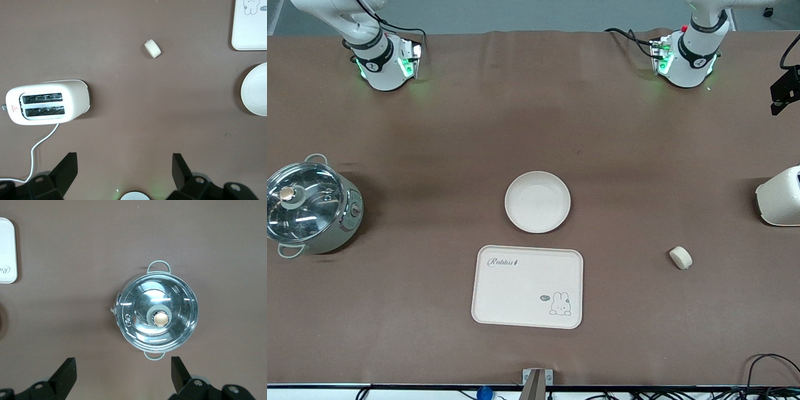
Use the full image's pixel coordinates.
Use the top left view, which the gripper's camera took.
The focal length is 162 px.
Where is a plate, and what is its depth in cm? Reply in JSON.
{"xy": [255, 89], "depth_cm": 60.3}
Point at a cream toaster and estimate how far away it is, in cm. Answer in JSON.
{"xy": [48, 103], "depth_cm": 52.8}
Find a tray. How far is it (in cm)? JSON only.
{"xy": [250, 25], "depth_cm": 56.7}
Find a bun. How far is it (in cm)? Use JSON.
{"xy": [152, 48], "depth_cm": 56.9}
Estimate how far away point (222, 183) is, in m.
0.681
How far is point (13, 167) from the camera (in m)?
0.721
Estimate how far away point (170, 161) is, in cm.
67.6
